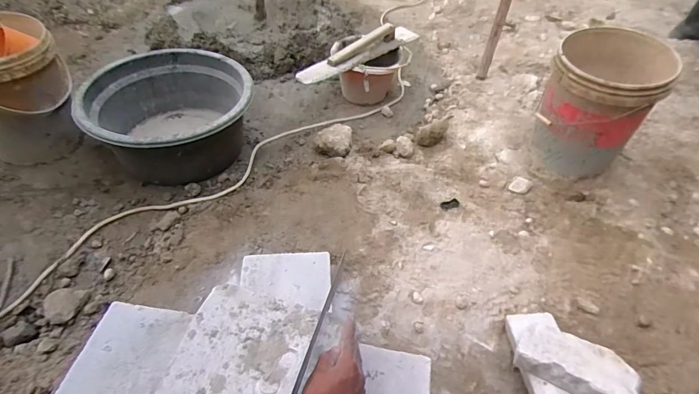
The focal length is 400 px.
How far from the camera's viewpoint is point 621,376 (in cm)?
69.9

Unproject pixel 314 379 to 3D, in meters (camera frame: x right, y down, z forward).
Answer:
(-0.047, 0.248, 0.537)

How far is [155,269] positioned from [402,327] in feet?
2.157

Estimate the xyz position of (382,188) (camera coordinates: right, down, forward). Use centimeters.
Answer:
(10.1, -2.7, 121.1)

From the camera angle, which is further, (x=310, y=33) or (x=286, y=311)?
(x=310, y=33)

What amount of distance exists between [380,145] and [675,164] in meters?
1.007

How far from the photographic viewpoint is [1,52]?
3.699 ft

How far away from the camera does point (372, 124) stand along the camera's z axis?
5.146 feet

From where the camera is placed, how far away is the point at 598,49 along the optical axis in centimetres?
122.8

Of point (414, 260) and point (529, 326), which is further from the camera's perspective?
point (414, 260)

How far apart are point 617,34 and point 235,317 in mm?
1323

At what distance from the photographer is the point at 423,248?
104.6 cm

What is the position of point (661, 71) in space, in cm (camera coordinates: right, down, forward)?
(89.8, -36.1, 113.7)

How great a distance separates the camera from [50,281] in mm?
1020

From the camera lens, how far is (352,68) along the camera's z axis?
59.61 inches

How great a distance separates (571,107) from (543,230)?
1.191 ft

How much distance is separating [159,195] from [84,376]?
2.227 feet

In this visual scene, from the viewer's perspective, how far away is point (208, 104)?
1.369 meters

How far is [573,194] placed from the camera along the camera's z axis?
1.227 metres

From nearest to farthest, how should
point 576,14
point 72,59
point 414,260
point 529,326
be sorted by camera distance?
1. point 529,326
2. point 414,260
3. point 72,59
4. point 576,14

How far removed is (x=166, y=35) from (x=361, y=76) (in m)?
0.859

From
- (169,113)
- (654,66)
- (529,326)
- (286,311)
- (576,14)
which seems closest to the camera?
(286,311)

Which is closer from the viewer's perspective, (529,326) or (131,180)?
(529,326)
